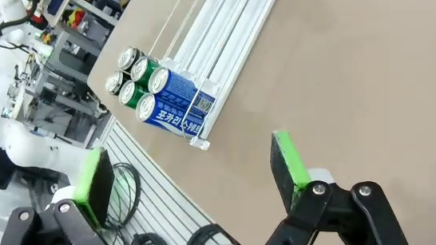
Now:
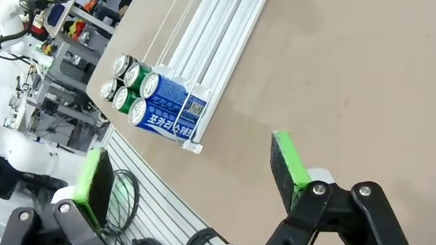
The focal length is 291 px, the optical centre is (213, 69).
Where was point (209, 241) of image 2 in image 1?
[212, 237]
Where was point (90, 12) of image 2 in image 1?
[90, 1]
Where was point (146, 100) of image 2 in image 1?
[155, 95]
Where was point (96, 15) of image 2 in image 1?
[96, 4]
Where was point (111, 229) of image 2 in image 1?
[111, 223]
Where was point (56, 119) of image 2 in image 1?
[53, 108]
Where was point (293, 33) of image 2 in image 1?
[305, 31]
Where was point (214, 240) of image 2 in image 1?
[217, 236]
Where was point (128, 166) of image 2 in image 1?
[129, 159]
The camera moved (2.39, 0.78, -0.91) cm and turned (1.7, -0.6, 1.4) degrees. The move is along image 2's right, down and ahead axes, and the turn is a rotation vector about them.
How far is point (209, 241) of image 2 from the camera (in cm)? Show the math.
In image 1: (212, 237)
Lens distortion: too large to triangulate
Depth ~ 60.2 cm
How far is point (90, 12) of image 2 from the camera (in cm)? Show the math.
In image 1: (90, 1)
Lens distortion: too large to triangulate
Depth ~ 338.8 cm
